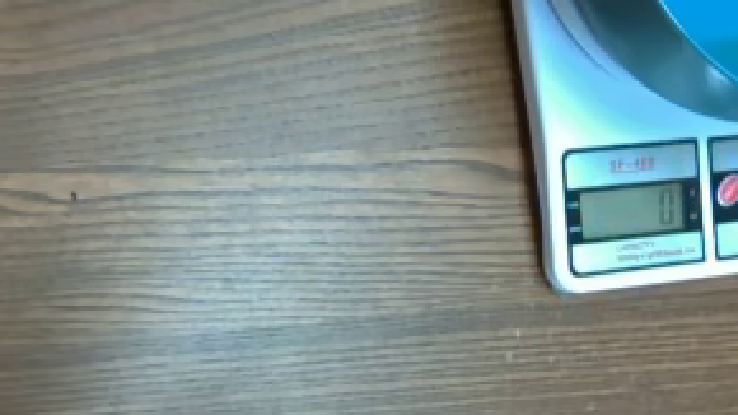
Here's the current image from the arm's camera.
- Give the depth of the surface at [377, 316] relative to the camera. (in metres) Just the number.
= 0.358
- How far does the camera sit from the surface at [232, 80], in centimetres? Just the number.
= 35.7
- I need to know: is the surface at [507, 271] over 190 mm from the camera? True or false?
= true
